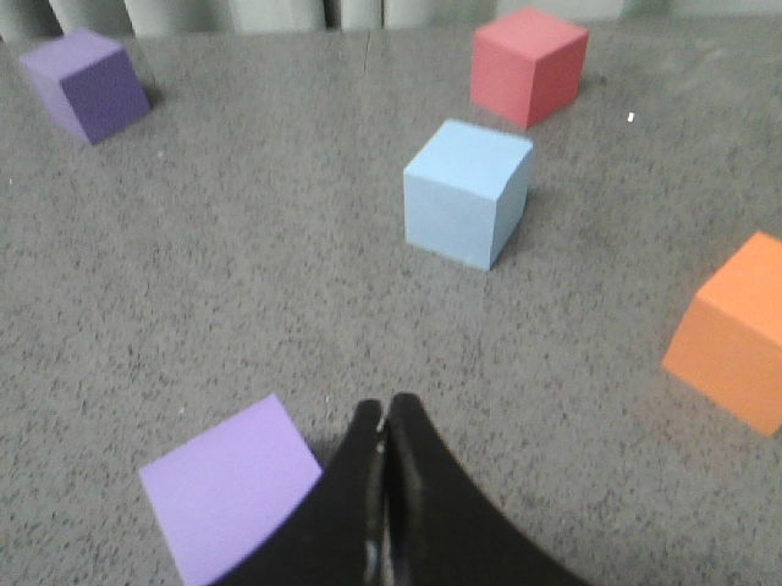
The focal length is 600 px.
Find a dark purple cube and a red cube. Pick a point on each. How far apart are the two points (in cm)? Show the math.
Dark purple cube: pixel (87, 84), depth ≈ 46.5 cm
Red cube: pixel (530, 65), depth ≈ 43.6 cm
Difference in the image plane ≈ 33.3 cm
Depth difference = 46.5 − 43.6 = 2.9 cm
Distance = √(difference in the image plane² + depth difference²) = √(33.3² + 2.9²) = 33.4 cm
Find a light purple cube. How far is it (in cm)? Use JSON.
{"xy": [231, 481], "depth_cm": 23.7}
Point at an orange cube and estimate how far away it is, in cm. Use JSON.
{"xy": [736, 332], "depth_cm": 27.6}
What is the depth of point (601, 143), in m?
0.457
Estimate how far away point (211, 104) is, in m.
0.522
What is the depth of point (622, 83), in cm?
50.8
